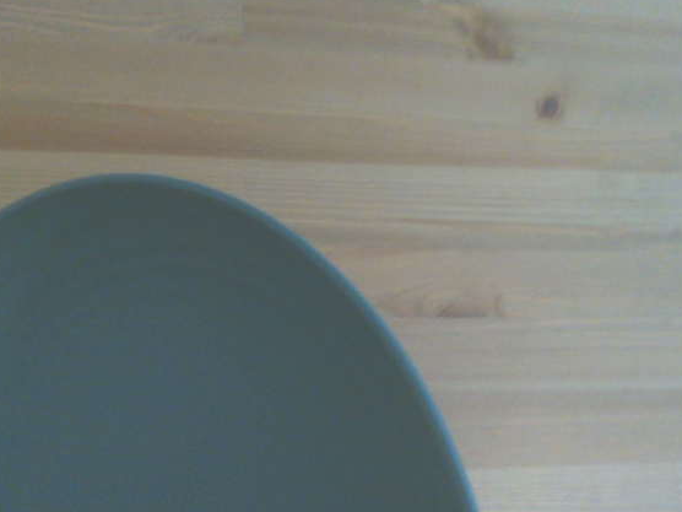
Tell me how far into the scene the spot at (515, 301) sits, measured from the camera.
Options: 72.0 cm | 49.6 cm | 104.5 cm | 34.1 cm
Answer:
49.6 cm
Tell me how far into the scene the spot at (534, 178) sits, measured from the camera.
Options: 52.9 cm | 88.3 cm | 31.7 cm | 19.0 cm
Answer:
52.9 cm
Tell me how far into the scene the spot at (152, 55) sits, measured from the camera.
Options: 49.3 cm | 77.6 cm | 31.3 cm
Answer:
49.3 cm
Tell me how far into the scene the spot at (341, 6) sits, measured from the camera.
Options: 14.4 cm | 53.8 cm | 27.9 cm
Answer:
53.8 cm
